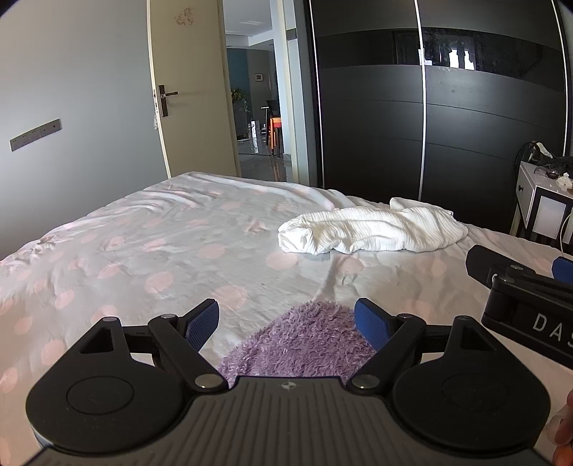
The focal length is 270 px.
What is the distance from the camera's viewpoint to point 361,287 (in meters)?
0.473

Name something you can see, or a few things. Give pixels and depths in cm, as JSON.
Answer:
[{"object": "black wardrobe", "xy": [430, 125], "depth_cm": 131.5}, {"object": "bed", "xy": [150, 251], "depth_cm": 65.8}, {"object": "fuzzy purple garment", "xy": [301, 348], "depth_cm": 18.9}, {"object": "crumpled white garment", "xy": [372, 231], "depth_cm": 58.3}]

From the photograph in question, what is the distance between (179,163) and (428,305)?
2.061 meters

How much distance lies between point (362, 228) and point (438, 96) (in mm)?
1211

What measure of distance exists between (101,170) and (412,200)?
6.567 feet

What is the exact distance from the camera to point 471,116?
1.108m

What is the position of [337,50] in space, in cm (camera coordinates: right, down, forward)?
(34.1, -128.1, 146.7)

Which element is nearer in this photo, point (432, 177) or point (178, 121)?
point (432, 177)

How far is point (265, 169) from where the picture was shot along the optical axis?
3.452 metres

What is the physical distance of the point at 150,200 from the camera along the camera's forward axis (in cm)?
103.2

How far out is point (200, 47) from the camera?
1.769m

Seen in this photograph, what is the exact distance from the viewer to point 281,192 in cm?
94.4

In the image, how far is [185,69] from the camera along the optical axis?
1733mm

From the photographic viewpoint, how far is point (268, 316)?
1.422ft

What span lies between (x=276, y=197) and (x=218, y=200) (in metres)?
0.212

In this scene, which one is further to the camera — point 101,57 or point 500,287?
point 101,57

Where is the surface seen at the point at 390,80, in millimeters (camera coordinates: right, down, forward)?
(640, -974, 1345)

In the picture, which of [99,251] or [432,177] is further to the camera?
[432,177]
